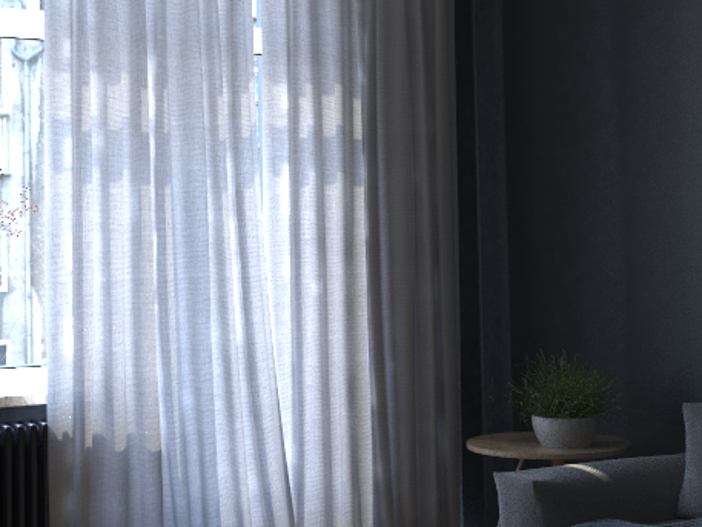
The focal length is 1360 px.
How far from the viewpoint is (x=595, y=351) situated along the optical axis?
5.44 metres

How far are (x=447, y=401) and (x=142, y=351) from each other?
140 centimetres

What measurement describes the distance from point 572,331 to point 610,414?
0.67 m

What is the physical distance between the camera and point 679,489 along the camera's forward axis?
469 cm

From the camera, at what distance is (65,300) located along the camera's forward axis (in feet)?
15.5

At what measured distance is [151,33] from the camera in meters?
4.93

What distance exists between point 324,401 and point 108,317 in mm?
983

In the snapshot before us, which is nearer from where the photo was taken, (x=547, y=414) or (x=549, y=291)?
(x=547, y=414)

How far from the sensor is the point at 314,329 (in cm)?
533

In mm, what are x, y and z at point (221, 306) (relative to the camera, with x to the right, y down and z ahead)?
(-479, 158, 5037)

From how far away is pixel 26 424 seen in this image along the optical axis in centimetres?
473

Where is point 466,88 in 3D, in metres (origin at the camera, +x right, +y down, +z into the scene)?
(0.50, -0.77, 5.98)

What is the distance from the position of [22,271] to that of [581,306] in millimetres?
2194

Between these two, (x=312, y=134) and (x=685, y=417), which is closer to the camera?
(x=685, y=417)

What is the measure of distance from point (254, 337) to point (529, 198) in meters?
1.39

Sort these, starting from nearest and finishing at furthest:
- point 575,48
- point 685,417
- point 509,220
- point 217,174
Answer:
point 685,417 < point 217,174 < point 575,48 < point 509,220

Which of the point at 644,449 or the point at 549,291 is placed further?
the point at 549,291

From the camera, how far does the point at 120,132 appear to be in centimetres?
483

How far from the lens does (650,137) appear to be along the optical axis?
17.0 feet

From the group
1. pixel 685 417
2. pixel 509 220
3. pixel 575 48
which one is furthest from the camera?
pixel 509 220

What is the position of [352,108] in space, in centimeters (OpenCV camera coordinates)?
(0, -61, 538)

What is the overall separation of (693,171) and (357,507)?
1.82 m

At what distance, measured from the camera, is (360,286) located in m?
5.39
